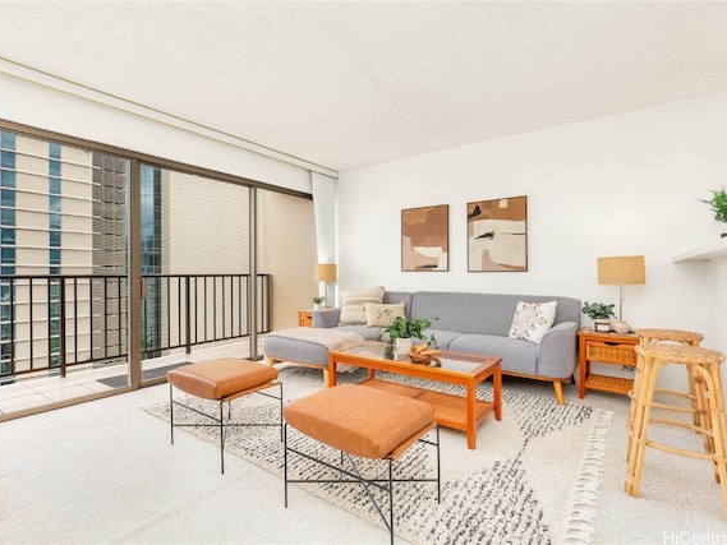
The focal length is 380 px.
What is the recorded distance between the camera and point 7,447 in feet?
7.44

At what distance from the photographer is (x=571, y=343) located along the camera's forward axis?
304cm

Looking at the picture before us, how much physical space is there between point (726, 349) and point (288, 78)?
3486 millimetres

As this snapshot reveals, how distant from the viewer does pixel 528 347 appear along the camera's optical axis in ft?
10.2

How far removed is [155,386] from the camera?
352cm

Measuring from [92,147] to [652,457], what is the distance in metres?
4.39

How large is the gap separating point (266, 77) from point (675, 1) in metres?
2.46

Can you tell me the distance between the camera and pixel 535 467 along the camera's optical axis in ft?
6.62

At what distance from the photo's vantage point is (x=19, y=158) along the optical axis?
321 centimetres

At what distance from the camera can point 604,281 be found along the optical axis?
10.3ft

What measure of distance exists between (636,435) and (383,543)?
1.23 meters

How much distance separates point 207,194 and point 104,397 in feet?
8.58

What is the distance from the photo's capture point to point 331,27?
2210mm

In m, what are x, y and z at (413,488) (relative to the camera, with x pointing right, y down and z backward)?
(0.24, 1.03, -1.82)

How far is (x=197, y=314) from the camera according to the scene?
500 centimetres

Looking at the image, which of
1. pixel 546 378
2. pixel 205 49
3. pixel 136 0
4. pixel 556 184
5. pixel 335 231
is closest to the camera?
pixel 136 0

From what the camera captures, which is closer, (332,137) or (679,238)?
(679,238)

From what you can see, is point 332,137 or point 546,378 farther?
point 332,137

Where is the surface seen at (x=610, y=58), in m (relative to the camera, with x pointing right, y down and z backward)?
(1.63, -1.42, -2.55)

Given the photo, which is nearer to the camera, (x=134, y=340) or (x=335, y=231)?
(x=134, y=340)

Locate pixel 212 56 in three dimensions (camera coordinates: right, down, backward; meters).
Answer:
(-0.99, -1.42, -2.50)

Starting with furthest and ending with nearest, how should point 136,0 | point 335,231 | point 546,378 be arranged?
point 335,231 → point 546,378 → point 136,0

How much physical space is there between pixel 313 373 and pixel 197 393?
1786mm
